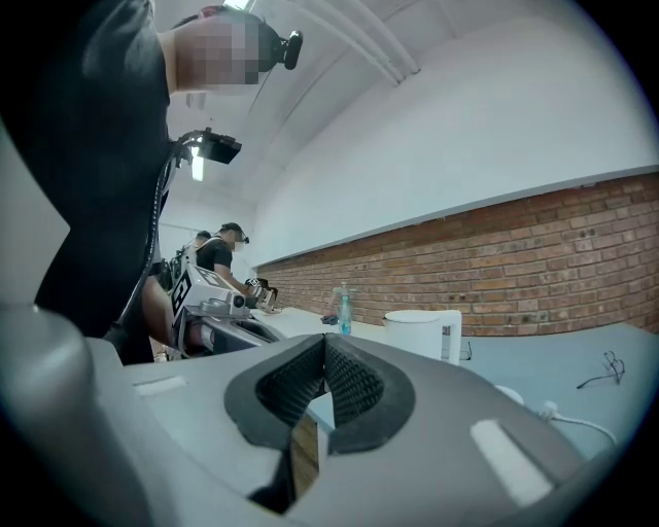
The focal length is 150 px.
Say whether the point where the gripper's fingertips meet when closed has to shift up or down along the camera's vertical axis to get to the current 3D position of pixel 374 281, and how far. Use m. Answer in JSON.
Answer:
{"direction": "down", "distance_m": 0.118}

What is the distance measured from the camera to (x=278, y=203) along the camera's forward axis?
256.4 cm

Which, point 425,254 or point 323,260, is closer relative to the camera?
point 425,254

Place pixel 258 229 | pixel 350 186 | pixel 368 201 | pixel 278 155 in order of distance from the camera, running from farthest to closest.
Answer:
pixel 258 229 > pixel 278 155 > pixel 350 186 > pixel 368 201

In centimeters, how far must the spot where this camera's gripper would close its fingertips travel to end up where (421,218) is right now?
93.8

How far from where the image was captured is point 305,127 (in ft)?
5.89

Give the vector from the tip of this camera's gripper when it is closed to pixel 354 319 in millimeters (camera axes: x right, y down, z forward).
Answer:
(208, 438, 1078)

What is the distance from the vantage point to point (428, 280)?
2.669 feet

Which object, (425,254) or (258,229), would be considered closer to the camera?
(425,254)

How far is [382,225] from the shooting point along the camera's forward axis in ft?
3.21

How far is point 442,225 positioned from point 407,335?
787 millimetres

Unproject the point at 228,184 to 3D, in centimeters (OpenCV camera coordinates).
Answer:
(-230.8, -167.5, 297.3)

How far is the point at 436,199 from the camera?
72.3 centimetres

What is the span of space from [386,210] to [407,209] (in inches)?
5.74

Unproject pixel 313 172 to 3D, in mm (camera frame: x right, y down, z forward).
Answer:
(-200, -1073, 1788)

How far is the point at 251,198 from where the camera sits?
139.72 inches

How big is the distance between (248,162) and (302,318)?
9.302 feet

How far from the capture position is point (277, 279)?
2511mm

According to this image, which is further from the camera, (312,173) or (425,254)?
(312,173)

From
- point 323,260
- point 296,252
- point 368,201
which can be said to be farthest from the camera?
point 296,252

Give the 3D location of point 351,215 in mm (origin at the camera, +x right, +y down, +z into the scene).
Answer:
(176, -341, 1208)

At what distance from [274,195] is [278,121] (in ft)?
4.54

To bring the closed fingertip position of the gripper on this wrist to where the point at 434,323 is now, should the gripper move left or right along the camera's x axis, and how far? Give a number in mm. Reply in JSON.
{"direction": "right", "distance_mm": 230}

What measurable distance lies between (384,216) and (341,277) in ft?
2.16

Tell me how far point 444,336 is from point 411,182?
91.0 centimetres

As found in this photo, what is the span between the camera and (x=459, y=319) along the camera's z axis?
295mm

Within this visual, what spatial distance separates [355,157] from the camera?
1246mm
